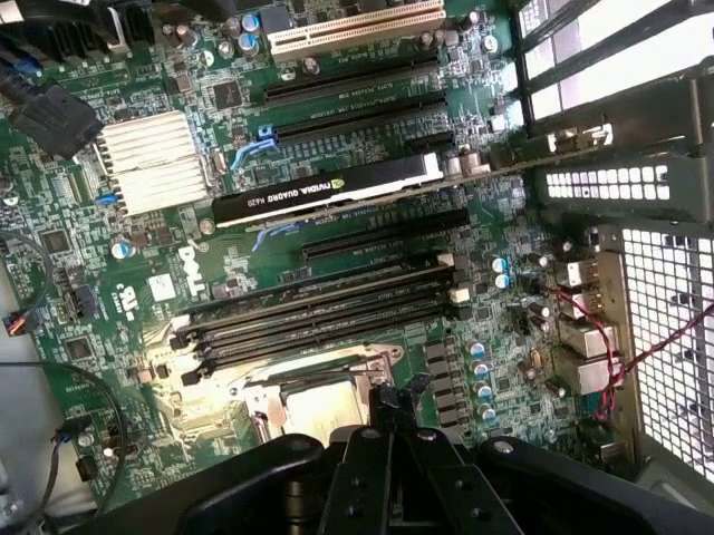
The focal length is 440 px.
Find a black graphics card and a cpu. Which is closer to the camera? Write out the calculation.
Black graphics card: at (325, 193), depth ≈ 16.3 cm
Cpu: at (318, 416), depth ≈ 24.5 cm
Compare the depths: 16.3 < 24.5
Answer: black graphics card
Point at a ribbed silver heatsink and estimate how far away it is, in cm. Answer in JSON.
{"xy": [157, 162], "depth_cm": 21.4}
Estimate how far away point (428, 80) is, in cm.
22.5
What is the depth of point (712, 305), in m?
0.137
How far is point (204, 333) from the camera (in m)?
0.235
